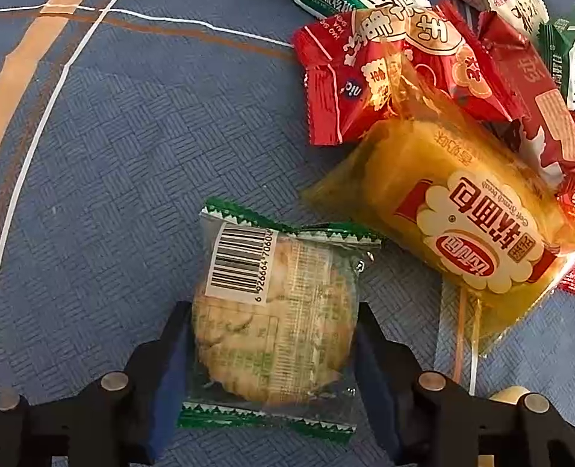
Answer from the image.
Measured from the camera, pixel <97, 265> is 12cm away.
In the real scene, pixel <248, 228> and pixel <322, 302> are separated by 3cm, point to point.
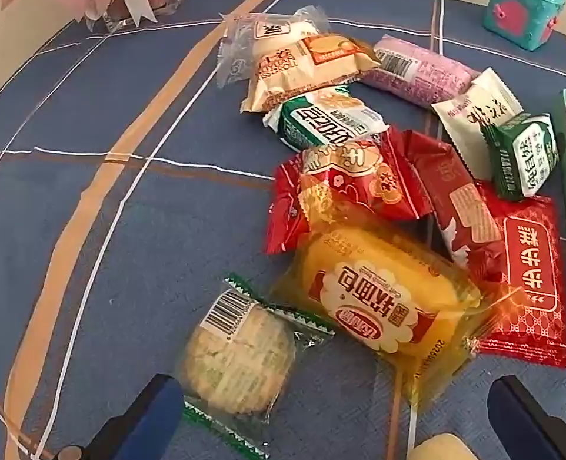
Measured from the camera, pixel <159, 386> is 9cm away.
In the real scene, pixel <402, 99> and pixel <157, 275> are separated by 22cm, point to point.
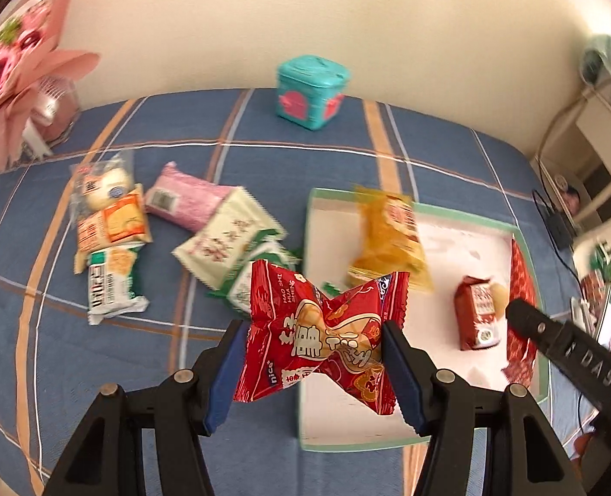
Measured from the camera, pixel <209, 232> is 22cm away.
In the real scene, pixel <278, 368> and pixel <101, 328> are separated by 21cm, point to point.
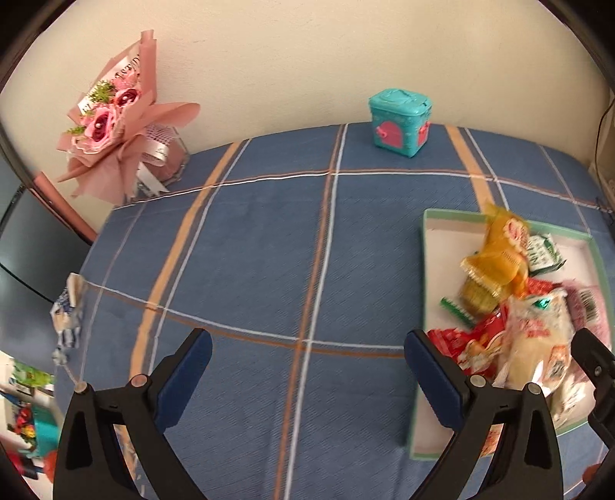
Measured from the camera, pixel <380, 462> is 14cm away.
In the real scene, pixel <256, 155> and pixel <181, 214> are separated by 17cm, point to point.
